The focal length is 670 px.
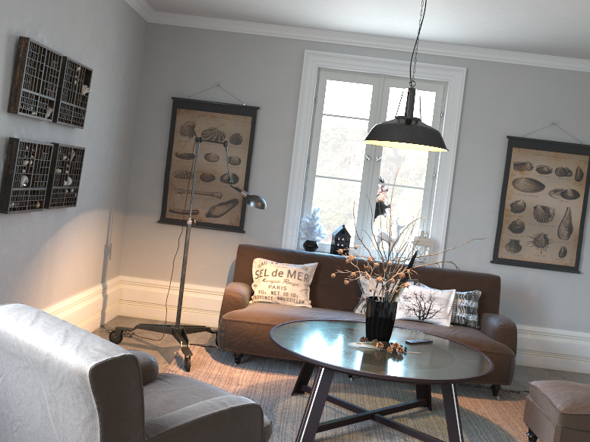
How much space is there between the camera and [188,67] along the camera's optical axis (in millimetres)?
6008

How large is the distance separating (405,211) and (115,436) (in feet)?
14.1

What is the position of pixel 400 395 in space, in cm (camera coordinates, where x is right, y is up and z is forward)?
(72, -120, 464)

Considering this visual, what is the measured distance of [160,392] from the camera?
2.86 m

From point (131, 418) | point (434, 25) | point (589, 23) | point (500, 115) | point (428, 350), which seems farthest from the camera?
point (500, 115)

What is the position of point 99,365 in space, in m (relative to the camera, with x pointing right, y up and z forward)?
(-0.59, -0.43, 2.03)

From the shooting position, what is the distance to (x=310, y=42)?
5.96 metres

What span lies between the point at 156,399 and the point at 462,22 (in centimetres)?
369

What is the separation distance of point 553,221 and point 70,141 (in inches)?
160

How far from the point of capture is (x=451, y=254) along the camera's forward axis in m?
6.01

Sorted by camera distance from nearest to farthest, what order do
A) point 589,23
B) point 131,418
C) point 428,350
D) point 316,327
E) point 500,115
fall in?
point 131,418 → point 428,350 → point 316,327 → point 589,23 → point 500,115

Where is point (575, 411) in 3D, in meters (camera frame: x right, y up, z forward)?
(1.42, -0.97, 3.43)

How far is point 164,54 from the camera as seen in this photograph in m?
6.01

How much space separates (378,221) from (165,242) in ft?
6.33

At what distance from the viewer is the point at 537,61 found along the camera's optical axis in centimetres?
586

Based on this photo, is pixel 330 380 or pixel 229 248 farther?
pixel 229 248

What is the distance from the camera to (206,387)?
115 inches

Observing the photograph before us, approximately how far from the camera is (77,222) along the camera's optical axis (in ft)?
16.0

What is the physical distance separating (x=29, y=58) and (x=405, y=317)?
3.15 meters

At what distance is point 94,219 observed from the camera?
17.2 feet

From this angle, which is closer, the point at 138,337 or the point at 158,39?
the point at 138,337

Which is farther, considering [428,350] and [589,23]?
[589,23]

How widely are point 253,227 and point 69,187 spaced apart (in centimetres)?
196
